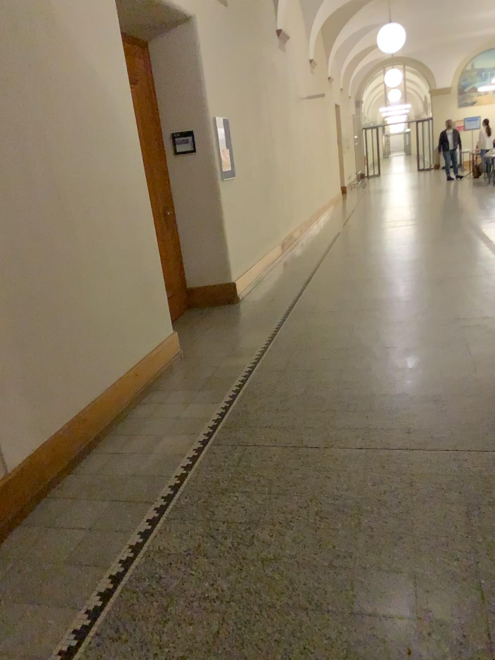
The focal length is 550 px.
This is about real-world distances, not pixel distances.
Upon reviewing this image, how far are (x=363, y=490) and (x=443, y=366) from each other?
1.40 meters

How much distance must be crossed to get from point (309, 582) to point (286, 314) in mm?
3289

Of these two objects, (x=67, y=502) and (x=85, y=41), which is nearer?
(x=67, y=502)

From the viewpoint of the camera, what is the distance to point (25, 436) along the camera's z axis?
250 cm

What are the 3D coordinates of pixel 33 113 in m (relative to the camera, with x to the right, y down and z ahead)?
(-1.03, -1.01, 2.63)

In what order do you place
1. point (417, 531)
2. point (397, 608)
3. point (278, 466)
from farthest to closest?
point (278, 466), point (417, 531), point (397, 608)

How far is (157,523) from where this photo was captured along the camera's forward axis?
7.40ft

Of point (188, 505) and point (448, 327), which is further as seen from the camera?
point (448, 327)

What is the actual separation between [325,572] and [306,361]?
2023 mm

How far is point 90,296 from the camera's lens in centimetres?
308

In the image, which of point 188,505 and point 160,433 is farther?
point 160,433

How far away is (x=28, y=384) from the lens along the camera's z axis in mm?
2539

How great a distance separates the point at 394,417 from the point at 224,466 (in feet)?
3.06

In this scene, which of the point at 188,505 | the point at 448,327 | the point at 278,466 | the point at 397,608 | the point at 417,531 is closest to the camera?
the point at 397,608

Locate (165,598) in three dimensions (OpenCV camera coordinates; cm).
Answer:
(-28, 93, 185)

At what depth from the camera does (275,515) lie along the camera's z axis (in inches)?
87.0

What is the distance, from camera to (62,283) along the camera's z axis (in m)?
2.82

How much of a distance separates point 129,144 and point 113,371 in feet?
4.89

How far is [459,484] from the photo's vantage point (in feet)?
7.32

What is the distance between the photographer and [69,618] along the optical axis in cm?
181

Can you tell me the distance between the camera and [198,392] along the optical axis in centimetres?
352

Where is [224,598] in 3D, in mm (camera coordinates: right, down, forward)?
(-73, 914, 1812)

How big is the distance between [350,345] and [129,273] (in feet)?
5.45
